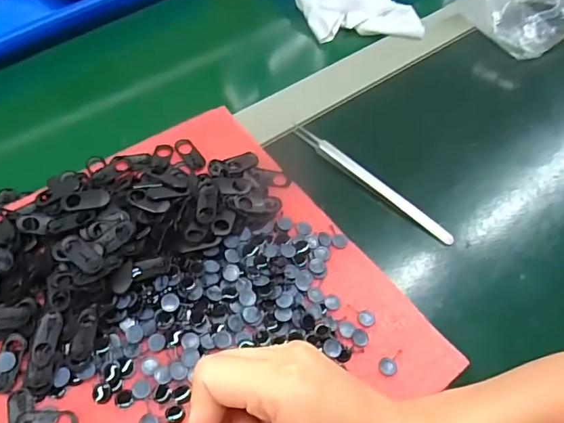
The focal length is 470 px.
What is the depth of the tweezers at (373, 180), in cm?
36.6
